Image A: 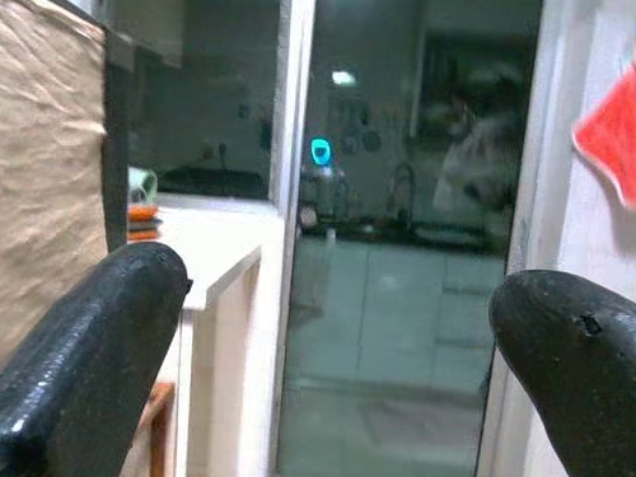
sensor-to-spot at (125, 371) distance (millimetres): 75
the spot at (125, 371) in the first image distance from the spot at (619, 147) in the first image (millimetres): 1131
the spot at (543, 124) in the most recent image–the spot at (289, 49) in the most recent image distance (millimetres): 574
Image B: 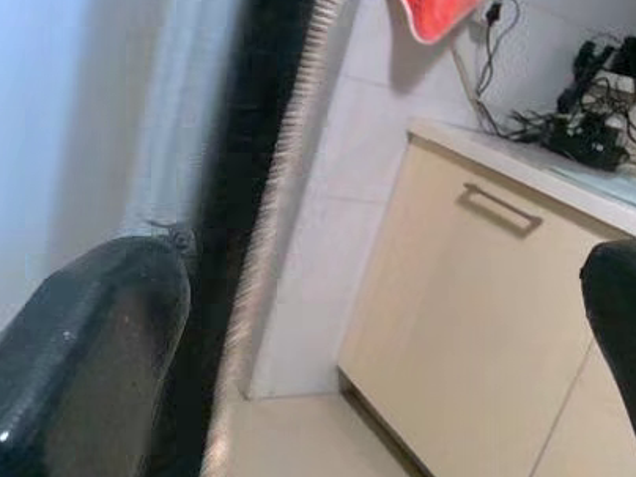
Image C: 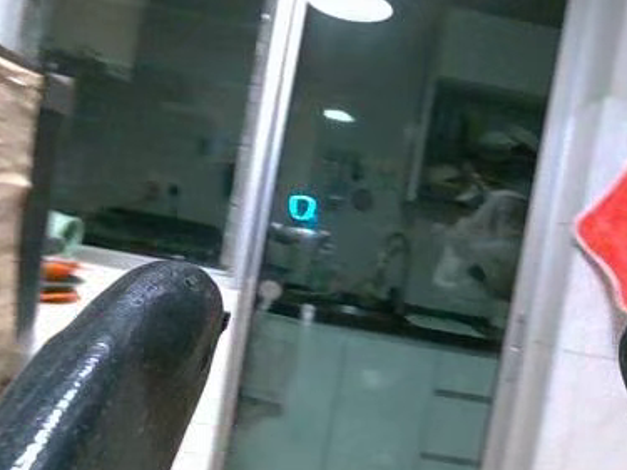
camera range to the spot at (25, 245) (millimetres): 676
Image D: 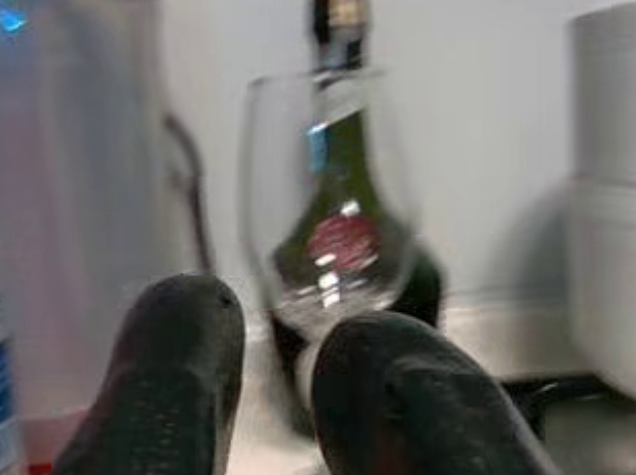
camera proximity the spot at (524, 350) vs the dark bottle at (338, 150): dark bottle at (338, 150)
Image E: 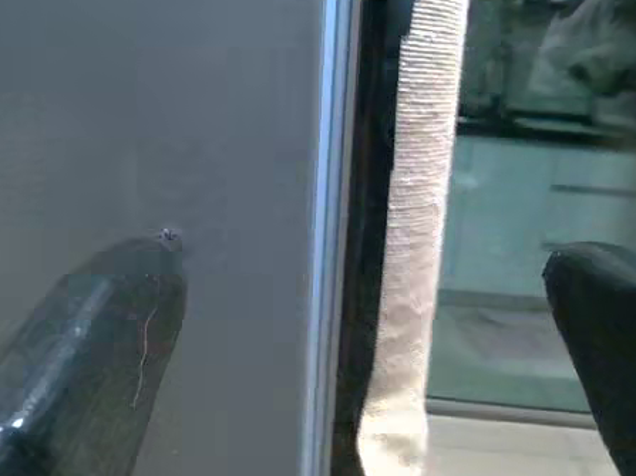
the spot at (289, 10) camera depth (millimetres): 131
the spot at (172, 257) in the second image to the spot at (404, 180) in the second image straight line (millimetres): 1132
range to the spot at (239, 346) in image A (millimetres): 1098
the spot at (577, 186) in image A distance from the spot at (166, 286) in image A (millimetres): 1121
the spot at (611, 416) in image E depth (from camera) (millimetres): 82
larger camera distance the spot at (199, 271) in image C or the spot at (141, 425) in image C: spot at (199, 271) in image C
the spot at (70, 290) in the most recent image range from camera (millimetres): 73
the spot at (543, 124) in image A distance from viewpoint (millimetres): 1129
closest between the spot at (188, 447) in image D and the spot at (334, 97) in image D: spot at (188, 447) in image D
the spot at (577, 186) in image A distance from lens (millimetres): 1061
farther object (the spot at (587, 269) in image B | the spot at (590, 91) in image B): spot at (590, 91) in image B
